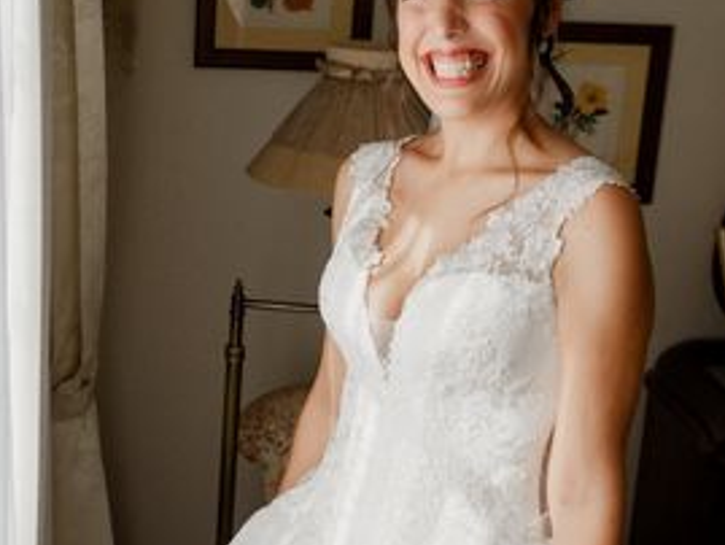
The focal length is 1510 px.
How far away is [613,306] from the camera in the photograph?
1697mm

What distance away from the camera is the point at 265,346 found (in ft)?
10.2

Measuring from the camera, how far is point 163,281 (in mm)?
3038

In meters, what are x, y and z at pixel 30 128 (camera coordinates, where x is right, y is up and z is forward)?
(-0.39, 0.17, 1.76)

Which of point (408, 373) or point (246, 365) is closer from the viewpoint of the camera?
point (408, 373)

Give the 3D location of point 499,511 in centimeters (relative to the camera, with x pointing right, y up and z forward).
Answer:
(16, -28, 179)

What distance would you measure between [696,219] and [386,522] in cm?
150

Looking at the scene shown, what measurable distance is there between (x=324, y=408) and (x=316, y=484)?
5.7 inches

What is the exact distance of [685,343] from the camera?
3.14 metres

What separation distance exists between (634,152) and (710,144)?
15 centimetres

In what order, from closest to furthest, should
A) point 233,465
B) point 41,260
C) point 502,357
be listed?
point 502,357
point 41,260
point 233,465

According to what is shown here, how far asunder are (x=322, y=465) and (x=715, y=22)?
1.45 m

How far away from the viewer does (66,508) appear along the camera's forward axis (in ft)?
8.94

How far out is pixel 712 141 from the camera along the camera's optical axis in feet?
10.1

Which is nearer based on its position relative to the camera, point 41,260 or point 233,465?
point 41,260

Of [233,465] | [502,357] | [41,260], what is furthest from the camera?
[233,465]

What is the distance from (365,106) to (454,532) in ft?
2.88

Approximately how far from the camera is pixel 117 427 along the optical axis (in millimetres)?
3114

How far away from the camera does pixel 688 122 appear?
3.08 metres

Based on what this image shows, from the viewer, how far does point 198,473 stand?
315 centimetres

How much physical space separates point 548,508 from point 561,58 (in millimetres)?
1363

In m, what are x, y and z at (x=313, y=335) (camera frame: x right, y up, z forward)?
(-0.10, -0.13, 3.10)

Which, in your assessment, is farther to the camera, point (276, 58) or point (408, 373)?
point (276, 58)
